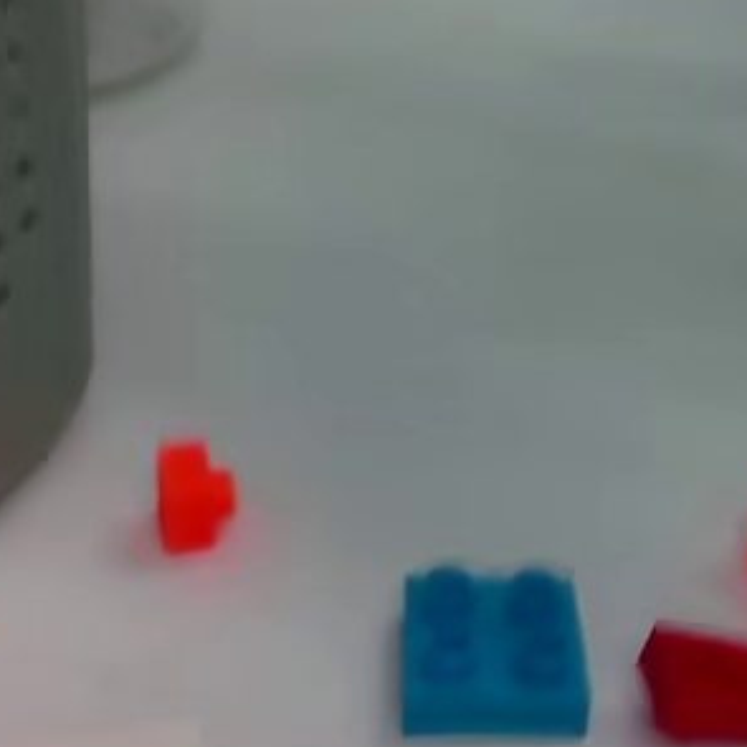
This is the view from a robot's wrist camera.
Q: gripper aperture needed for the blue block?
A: 31 mm
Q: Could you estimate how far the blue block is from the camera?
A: 262 mm
